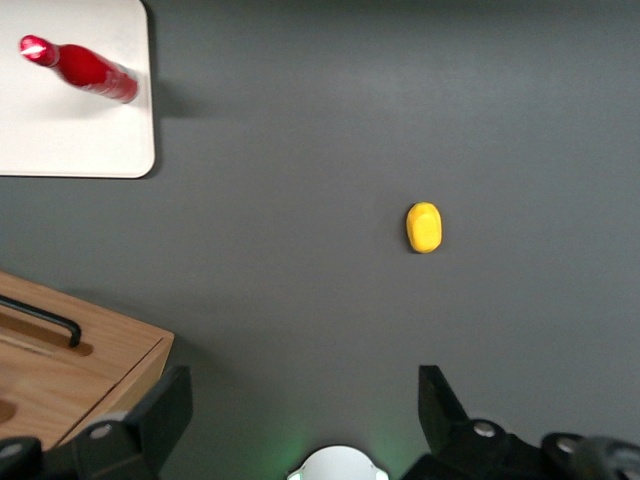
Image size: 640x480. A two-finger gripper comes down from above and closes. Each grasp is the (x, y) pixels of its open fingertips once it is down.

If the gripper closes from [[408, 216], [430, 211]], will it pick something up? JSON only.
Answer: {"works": false, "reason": "too_narrow"}

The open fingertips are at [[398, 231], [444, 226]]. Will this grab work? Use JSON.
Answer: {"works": true}

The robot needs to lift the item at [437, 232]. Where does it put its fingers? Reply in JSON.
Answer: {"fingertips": [[399, 230], [442, 221]]}

